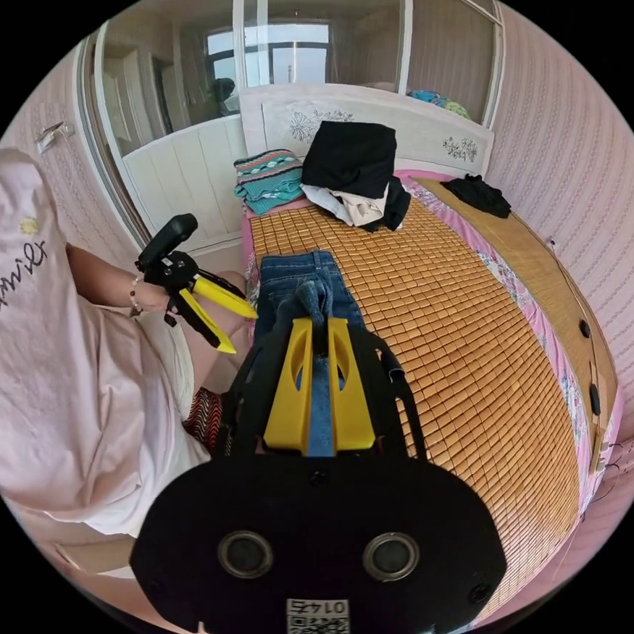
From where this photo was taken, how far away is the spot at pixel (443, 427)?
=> It's roughly 14.1 in from the lens.
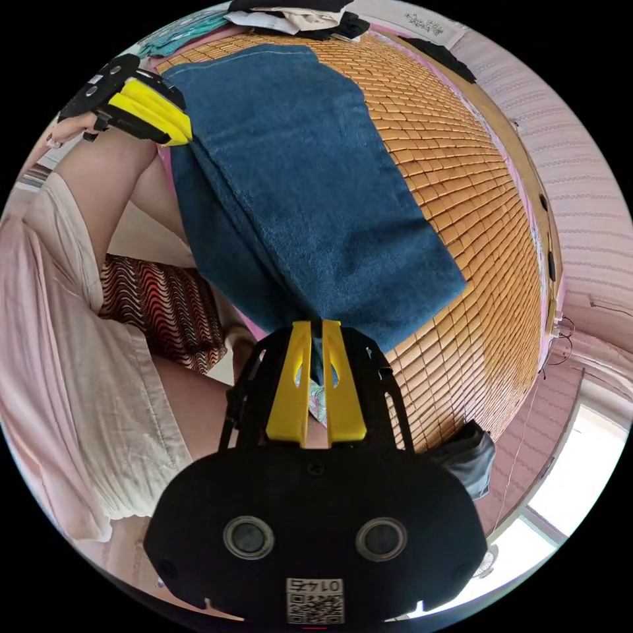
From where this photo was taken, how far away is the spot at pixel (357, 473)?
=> It's roughly 1.6 in from the lens.
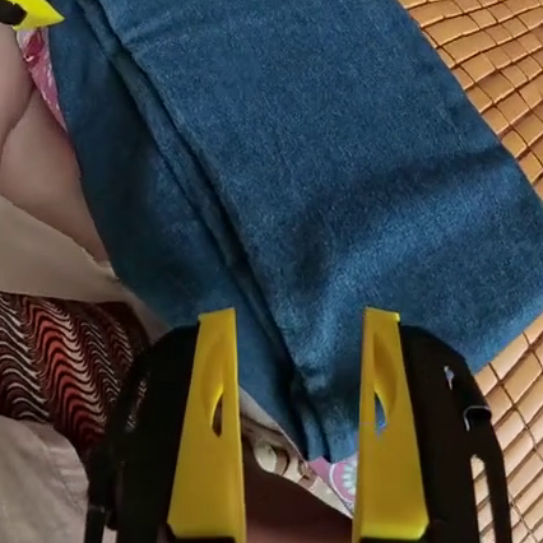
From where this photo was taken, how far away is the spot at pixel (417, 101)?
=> It's roughly 9.3 in from the lens.
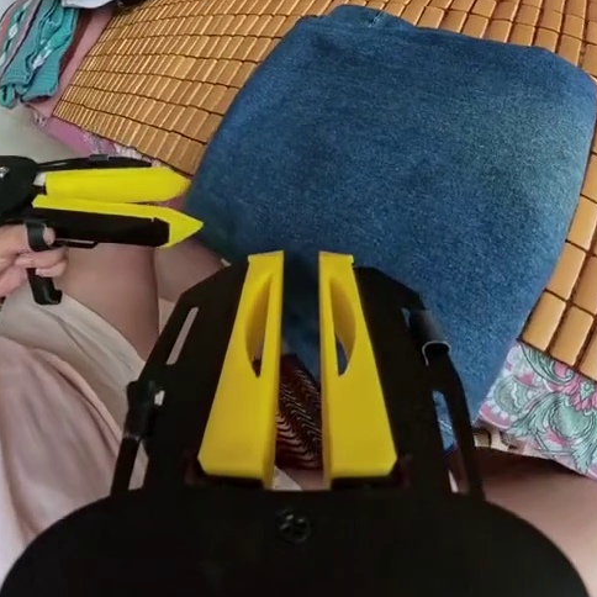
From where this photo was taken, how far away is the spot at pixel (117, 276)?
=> It's roughly 16.0 in from the lens.
